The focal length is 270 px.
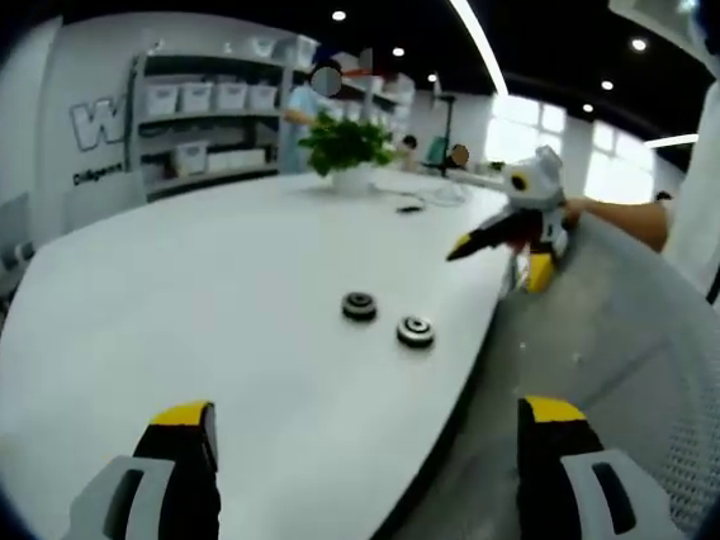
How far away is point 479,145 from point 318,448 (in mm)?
5261

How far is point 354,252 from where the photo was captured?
489 millimetres

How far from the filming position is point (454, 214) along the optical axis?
86.3 cm

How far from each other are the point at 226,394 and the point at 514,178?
0.40 meters

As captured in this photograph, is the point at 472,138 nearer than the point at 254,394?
No

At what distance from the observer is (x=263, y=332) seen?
0.906 ft

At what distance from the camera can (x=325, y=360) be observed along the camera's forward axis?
0.25 m

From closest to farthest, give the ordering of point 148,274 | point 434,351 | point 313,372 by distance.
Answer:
point 313,372 < point 434,351 < point 148,274

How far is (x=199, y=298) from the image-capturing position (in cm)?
31.9

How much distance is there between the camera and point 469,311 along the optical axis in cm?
34.6

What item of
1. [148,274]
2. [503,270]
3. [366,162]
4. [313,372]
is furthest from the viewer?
[366,162]

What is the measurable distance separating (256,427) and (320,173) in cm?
88.6

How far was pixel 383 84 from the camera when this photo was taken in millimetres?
3547

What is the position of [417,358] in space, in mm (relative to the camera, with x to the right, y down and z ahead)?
(59, 91, 263)

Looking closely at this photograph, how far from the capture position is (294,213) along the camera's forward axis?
0.71 metres

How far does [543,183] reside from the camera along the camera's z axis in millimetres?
253

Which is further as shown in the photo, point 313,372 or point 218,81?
point 218,81

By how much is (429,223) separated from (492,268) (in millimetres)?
269

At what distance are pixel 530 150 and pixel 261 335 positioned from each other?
5219 millimetres

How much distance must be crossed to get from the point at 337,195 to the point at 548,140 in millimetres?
4785

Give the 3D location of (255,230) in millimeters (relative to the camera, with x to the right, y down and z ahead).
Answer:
(-235, -91, 570)

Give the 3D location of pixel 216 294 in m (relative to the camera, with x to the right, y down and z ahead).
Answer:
(-0.197, 0.033, 0.331)
